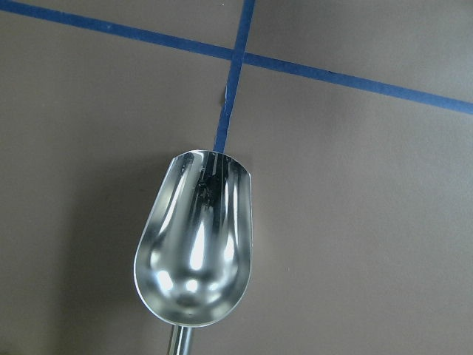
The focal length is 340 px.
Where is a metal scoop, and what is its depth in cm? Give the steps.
Position in the image: (193, 259)
Edge pixels: (137, 248), (251, 257)
Size in the image = √((251 − 137)² + (257 − 248)²) = 114 px
Real size ≈ 9.8 cm
Depth = focal length × real size / size in the image = 340 × 9.8 / 114 = 29.2 cm
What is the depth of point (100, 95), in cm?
31.2
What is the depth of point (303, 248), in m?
0.333
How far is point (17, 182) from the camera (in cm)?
31.5
